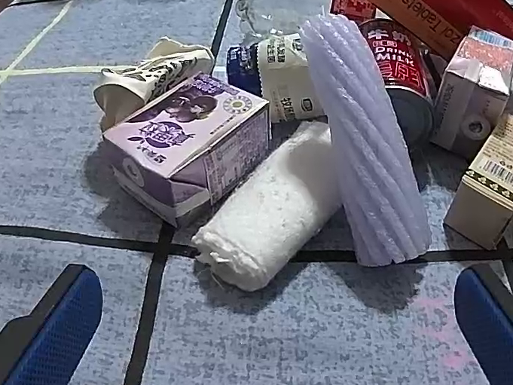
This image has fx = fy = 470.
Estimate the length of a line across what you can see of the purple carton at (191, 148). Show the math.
Real size ≈ 8.2 cm
Edge pixels: (125, 190), (266, 101)
Size in pixels = √((266 - 125)² + (190 - 101)²) = 167 px
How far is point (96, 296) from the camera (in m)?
0.107
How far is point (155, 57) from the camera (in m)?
0.278
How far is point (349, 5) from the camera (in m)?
0.299
